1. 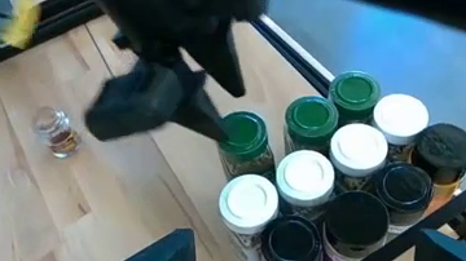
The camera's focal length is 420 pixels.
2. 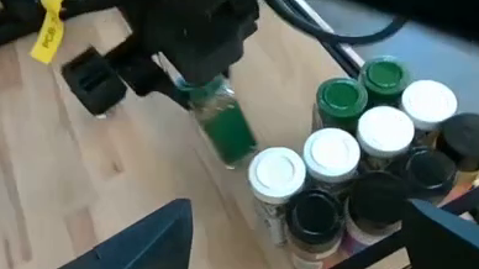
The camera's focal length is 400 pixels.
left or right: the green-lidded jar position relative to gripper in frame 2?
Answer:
right
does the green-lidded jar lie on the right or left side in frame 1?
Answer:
right
